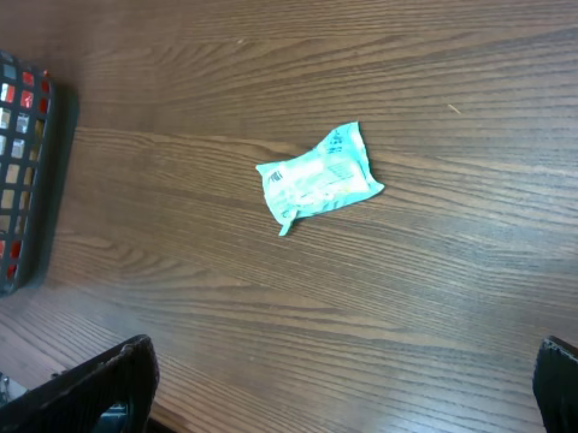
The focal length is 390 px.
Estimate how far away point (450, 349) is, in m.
0.35
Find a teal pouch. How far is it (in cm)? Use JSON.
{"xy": [316, 182], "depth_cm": 37.7}
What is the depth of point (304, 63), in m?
0.44
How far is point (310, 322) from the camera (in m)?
0.41
